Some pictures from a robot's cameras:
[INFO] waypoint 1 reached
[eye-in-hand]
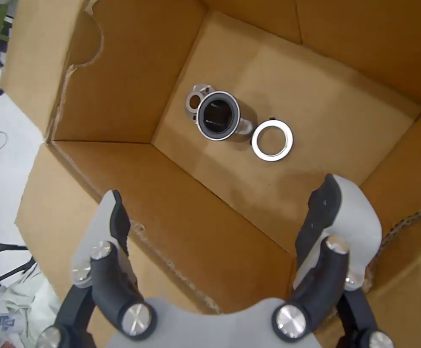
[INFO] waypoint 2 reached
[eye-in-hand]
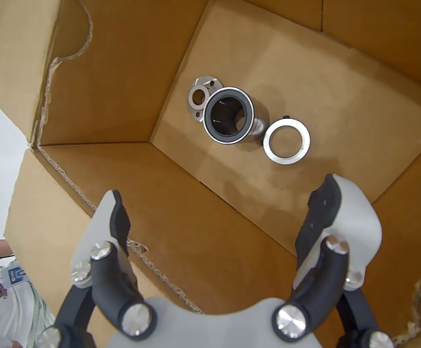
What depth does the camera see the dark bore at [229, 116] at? around 8.7 inches
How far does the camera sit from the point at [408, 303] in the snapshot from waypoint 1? around 3.2 inches
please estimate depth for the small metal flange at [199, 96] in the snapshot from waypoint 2 around 10.2 inches
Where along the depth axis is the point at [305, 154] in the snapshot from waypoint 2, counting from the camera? around 8.5 inches
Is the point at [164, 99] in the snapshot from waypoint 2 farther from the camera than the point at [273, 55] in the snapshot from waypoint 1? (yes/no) yes
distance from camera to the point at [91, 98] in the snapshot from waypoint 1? around 9.2 inches
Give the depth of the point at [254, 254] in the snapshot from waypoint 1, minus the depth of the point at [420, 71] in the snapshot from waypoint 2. 3.0 inches
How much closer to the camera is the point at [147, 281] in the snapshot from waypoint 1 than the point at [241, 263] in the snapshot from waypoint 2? 1.1 inches
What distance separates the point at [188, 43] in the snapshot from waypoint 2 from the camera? around 10.6 inches
